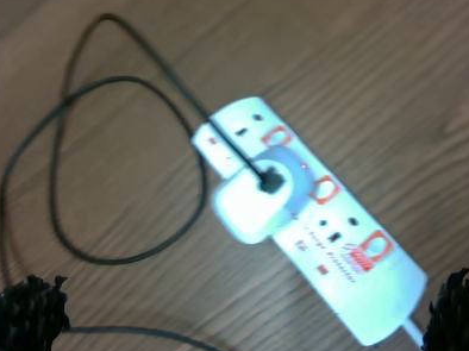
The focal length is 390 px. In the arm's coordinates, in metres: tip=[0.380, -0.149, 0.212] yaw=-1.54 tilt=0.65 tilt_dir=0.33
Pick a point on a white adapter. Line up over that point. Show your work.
White adapter: at (360, 269)
Spot straight below the gripper: (308, 255)
Offset right in the image ≈ 0.037 m
Offset up in the image ≈ -0.008 m
Image right, in the arm's axes = (cos(yaw), sin(yaw)) = (cos(-1.54), sin(-1.54)) = (0.031, -1.000)
Image up, in the arm's axes = (-sin(yaw), cos(yaw)) = (1.000, 0.031)
Move = offset right · image right + offset up · image up = 0.037 · (0.031, -1.000) + (-0.008) · (1.000, 0.031) = (-0.007, -0.037) m
New position = tip + move = (0.380, -0.149) + (-0.007, -0.037) = (0.373, -0.186) m
Distance to move = √((-0.007)² + (-0.037)²) = 0.038 m
Lined up to begin with (within 0.02 m)? 0.038 ≥ 0.02, so no
